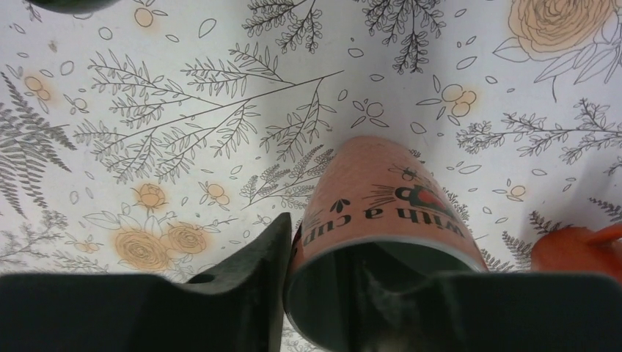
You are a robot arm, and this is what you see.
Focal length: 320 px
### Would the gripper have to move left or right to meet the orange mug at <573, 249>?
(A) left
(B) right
B

